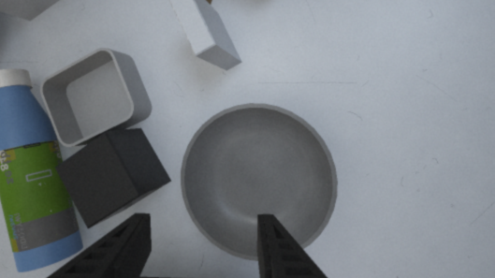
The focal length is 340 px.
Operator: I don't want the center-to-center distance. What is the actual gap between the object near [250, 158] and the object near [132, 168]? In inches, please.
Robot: 0.6 inches
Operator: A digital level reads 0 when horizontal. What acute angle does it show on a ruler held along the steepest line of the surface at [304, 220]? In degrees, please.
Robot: 41°
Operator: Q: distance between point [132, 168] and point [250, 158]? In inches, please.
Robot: 3.3 inches
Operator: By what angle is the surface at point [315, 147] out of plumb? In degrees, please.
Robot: 39°
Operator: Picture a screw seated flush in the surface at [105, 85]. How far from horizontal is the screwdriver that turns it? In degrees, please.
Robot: 90°
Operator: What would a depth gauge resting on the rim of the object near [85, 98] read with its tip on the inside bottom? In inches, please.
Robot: 1.0 inches
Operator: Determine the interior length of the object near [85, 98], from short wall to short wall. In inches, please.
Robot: 2.6 inches
